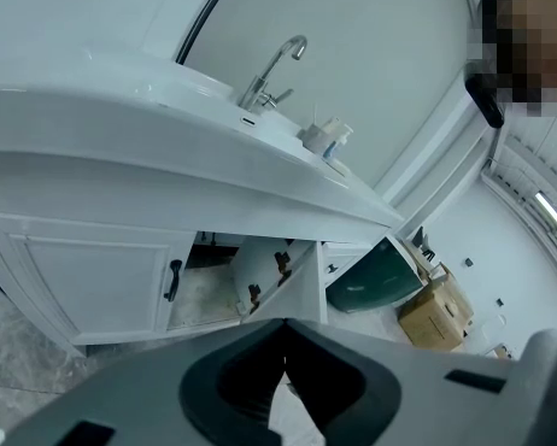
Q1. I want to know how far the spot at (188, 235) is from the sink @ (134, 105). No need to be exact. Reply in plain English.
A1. Looks like 17cm.

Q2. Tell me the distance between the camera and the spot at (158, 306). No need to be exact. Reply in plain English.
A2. I'd say 32cm.

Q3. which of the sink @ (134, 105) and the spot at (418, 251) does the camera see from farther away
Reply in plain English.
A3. It's the spot at (418, 251).

